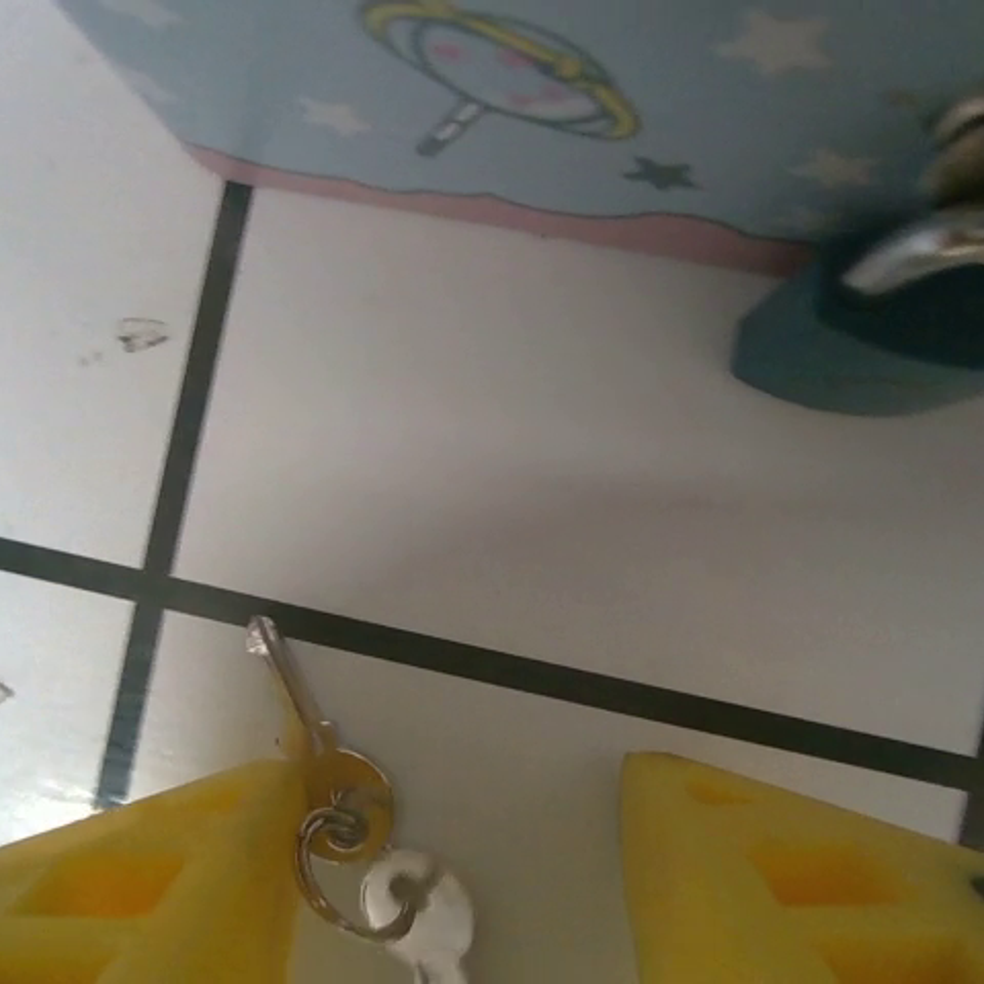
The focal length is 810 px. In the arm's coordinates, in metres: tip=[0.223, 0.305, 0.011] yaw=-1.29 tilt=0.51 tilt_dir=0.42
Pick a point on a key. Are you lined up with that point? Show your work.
Key: pixel (283, 687)
Going straight down, the gripper lands at: (461, 793)
Error right in the image ≈ -0.021 m
Error up in the image ≈ 0.012 m
Image right, in the arm's axes = (cos(yaw), sin(yaw)) = (cos(-1.29), sin(-1.29)) = (0.277, -0.961)
Image up, in the arm's axes = (-sin(yaw), cos(yaw)) = (0.961, 0.277)
Move = error right * image right + error up * image up = -0.021 * (0.277, -0.961) + 0.012 * (0.961, 0.277) = (0.006, 0.024) m
New position = tip + move = (0.223, 0.305) + (0.006, 0.024) = (0.229, 0.329) m
Length of the move = sqrt(0.006^2 + 0.024^2) = 0.025 m
Lined up (within 0.02 m)? 0.025 >= 0.02, so no
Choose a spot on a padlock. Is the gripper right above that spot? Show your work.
Padlock: pixel (935, 308)
Going straight down, the gripper lands at: (461, 793)
Error right in the image ≈ 0.041 m
Error up in the image ≈ 0.048 m
Image right, in the arm's axes = (cos(yaw), sin(yaw)) = (cos(-1.29), sin(-1.29)) = (0.277, -0.961)
Image up, in the arm's axes = (-sin(yaw), cos(yaw)) = (0.961, 0.277)
Move = error right * image right + error up * image up = 0.041 * (0.277, -0.961) + 0.048 * (0.961, 0.277) = (0.057, -0.026) m
New position = tip + move = (0.223, 0.305) + (0.057, -0.026) = (0.280, 0.279) m
Length of the move = sqrt(0.057^2 + (-0.026)^2) = 0.063 m
Lined up (within 0.02 m)? 0.063 >= 0.02, so no
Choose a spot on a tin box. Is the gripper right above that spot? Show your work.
Tin box: pixel (607, 85)
Going straight down, the gripper lands at: (461, 793)
Error right in the image ≈ 0.015 m
Error up in the image ≈ 0.061 m
Image right, in the arm's axes = (cos(yaw), sin(yaw)) = (cos(-1.29), sin(-1.29)) = (0.277, -0.961)
Image up, in the arm's axes = (-sin(yaw), cos(yaw)) = (0.961, 0.277)
Move = error right * image right + error up * image up = 0.015 * (0.277, -0.961) + 0.061 * (0.961, 0.277) = (0.063, 0.002) m
New position = tip + move = (0.223, 0.305) + (0.063, 0.002) = (0.286, 0.307) m
Length of the move = sqrt(0.063^2 + 0.002^2) = 0.063 m
Lined up (within 0.02 m)? 0.063 >= 0.02, so no
